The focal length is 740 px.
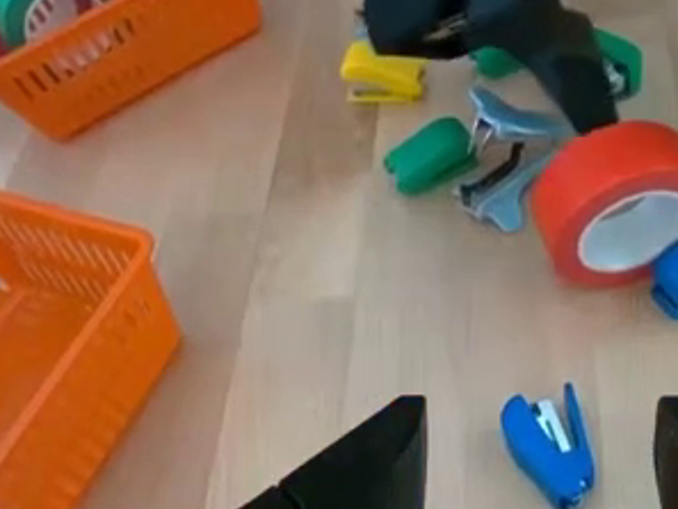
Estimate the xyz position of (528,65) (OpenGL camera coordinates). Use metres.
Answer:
(0.068, 0.067, -0.259)

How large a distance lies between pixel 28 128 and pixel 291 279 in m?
0.19

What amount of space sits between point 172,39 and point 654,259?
0.877ft

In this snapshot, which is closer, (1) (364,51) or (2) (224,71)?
(1) (364,51)

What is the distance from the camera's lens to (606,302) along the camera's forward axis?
0.885ft

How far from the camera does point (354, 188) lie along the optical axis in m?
0.34

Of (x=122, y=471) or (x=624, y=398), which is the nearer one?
(x=624, y=398)

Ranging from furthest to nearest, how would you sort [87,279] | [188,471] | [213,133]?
[213,133], [87,279], [188,471]

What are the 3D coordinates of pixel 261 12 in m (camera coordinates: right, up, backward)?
(-0.039, 0.130, -0.419)

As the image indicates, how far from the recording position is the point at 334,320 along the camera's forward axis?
0.30 m

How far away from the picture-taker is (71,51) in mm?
375

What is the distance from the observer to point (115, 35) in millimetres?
383

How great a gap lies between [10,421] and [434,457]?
172 mm

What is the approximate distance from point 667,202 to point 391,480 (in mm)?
197

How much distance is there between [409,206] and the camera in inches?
12.75

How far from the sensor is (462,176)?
0.33 m

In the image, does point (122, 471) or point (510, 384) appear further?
point (122, 471)

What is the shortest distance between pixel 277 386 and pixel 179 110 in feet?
0.58

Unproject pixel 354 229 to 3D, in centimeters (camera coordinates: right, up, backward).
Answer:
(0.8, 1.1, -32.5)

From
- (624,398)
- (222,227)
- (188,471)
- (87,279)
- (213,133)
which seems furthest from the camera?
(213,133)

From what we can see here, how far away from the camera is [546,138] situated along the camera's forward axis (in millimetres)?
307

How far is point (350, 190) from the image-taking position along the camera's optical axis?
340 millimetres

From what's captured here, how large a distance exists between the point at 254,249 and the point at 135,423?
8.6 centimetres
